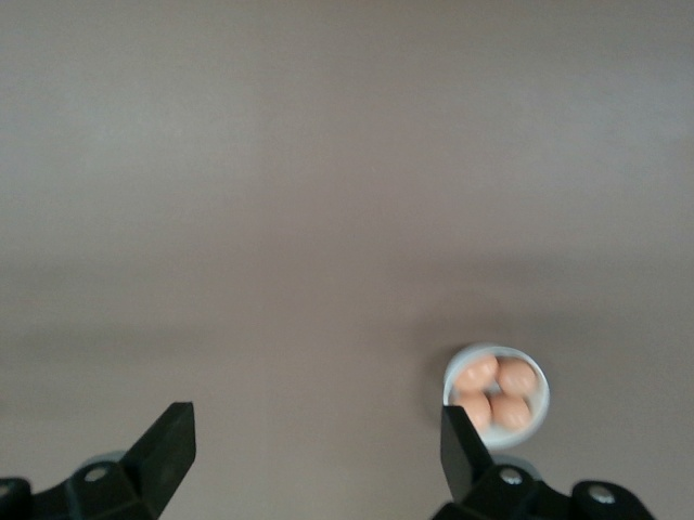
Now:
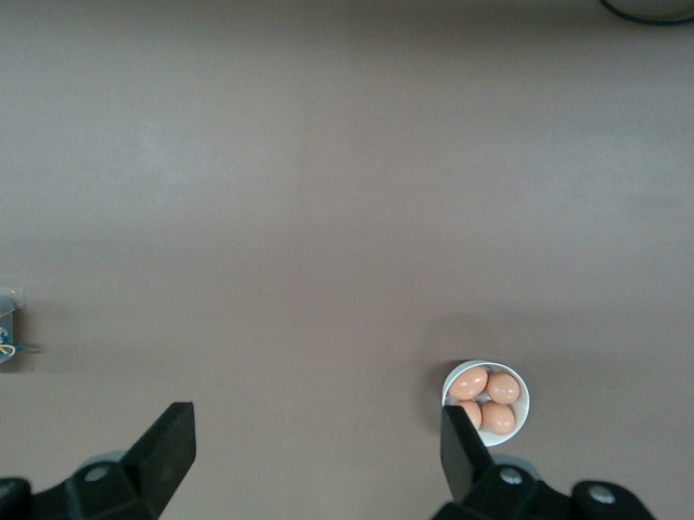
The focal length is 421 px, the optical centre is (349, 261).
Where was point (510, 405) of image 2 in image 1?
[524, 397]
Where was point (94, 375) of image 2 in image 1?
[33, 376]
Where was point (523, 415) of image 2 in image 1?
[540, 408]
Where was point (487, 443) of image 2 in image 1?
[494, 441]
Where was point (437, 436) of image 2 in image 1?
[437, 432]
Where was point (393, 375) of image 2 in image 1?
[385, 364]
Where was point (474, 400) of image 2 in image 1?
[482, 391]
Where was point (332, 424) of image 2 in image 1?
[316, 422]
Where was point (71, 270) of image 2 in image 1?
out of view
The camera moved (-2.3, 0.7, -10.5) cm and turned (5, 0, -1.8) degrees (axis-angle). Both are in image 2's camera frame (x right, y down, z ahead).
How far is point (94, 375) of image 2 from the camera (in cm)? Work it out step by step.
Same point in image 1: (33, 376)
Lens distortion: small
With the camera's turn undone = (33, 376) rotated by (-5, 0, 1.8) degrees = (20, 406)
Shift in x = 20 - 94 = -74 px
Pixels from centre = 20 - 349 = -329 px
Depth = (focal length * move right - pixels from centre * move ahead) / shift = (421 * (-2.3) - (-329) * (-10.5)) / (-74) = (-968.3 - 3454.5) / (-74) = -4422.8 / (-74) = 59.8 cm
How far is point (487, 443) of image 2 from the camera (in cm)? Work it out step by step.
Same point in image 1: (494, 441)
Lens distortion: small
With the camera's turn undone = (494, 441) rotated by (-5, 0, 1.8) degrees = (494, 491)
Shift in y = 491 - 443 = 48 px
Pixels from centre = 491 - 261 = 230 px
Depth = (focal length * move down - pixels from centre * move ahead) / shift = (421 * 0.7 - 230 * (-10.5)) / 48 = (294.7 - (-2415)) / 48 = 2709.7 / 48 = 56.5 cm
